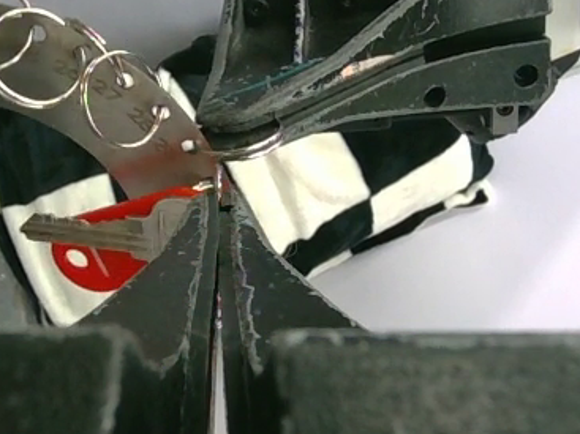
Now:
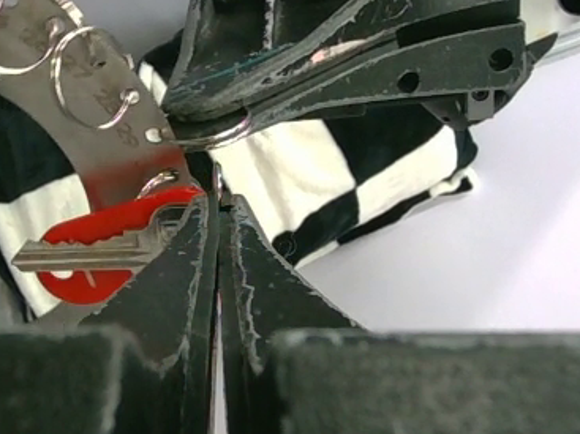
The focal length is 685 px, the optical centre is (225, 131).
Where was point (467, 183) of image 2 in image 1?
[482, 195]
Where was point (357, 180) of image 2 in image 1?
[372, 190]
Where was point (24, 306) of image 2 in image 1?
[38, 308]
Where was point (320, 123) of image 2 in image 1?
[337, 135]
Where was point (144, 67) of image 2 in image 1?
[162, 73]
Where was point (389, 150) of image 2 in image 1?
[404, 161]
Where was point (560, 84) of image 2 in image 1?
out of view
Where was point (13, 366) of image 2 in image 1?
on the gripper
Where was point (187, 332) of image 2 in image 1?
on the gripper
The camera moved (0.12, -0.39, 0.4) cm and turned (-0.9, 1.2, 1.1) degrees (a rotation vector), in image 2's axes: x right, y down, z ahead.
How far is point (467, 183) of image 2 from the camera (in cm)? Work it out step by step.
Same point in image 1: (482, 195)
Lens distortion: small
Corrected for the turn = (482, 195) rotated by (0.9, -1.2, -1.1) degrees = (467, 179)
Parallax in y = 179 - 183 = -4 px, too small to triangulate
Depth by eye: about 89.9 cm
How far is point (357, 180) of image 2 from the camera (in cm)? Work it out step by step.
Same point in image 1: (372, 190)
Lens distortion: small
Corrected for the turn = (372, 190) rotated by (0.9, -1.2, -1.1) degrees = (358, 176)
Parallax in y = 176 - 180 = -4 px, too small to triangulate
Depth by eye: about 79.8 cm
